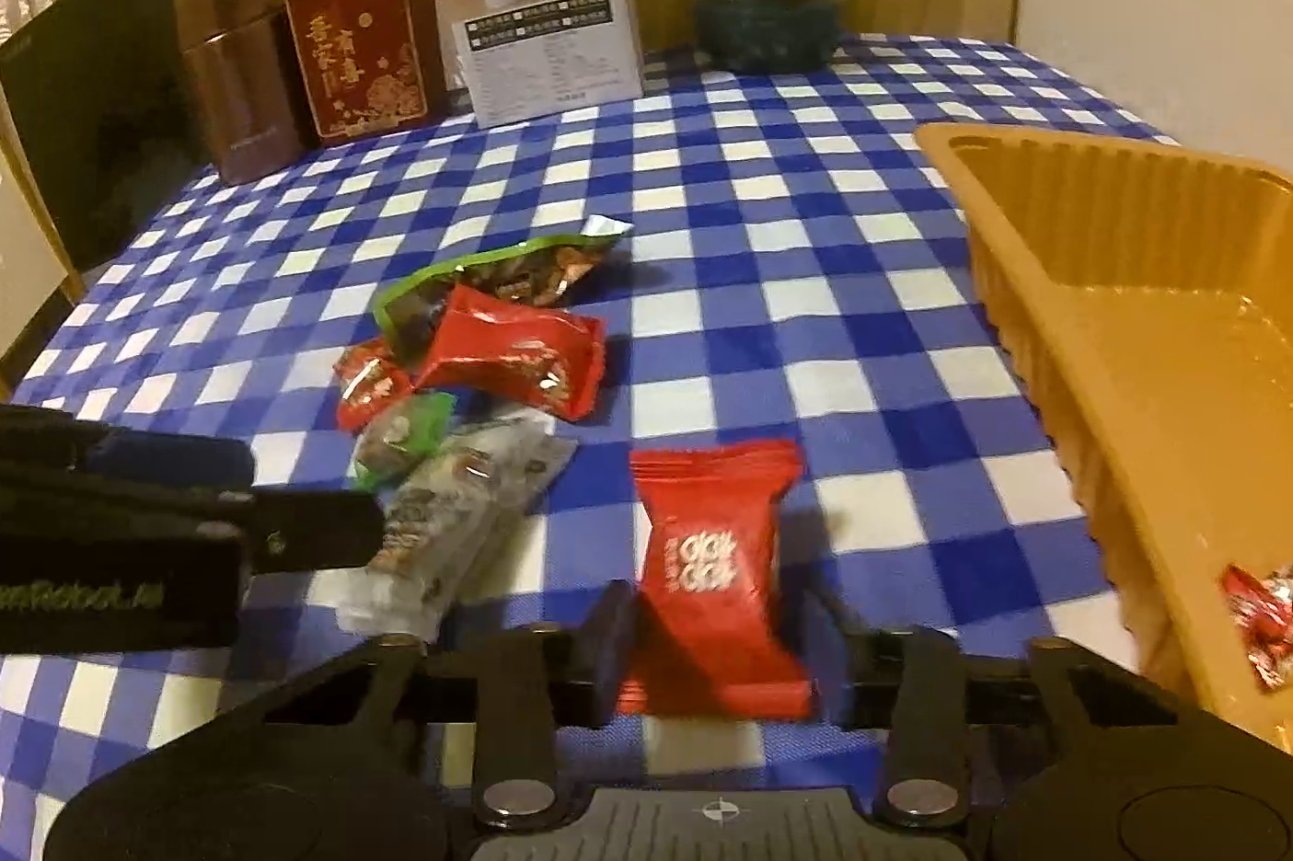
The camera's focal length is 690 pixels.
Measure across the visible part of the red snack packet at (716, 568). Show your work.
Actual size: about 6.0 cm
Endpoints: (716, 447), (716, 717)
Size in pixels = 717 - 447 = 270 px
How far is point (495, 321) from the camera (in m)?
0.24
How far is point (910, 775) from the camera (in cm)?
6.0
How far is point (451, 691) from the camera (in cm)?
7.9
